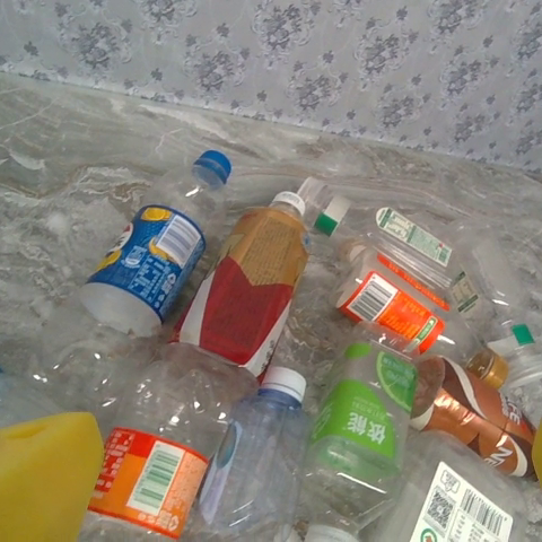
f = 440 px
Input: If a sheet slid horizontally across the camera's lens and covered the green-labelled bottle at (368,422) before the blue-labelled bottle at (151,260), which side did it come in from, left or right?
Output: Right
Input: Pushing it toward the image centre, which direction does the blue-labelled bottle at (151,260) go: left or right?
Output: Right
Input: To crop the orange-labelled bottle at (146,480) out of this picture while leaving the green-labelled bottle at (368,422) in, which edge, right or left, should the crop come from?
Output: Left
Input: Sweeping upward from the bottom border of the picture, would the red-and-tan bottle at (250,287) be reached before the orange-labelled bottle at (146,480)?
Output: No
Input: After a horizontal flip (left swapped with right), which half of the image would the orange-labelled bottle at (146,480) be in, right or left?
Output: Right
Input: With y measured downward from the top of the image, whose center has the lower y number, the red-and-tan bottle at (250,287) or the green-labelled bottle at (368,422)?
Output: The red-and-tan bottle
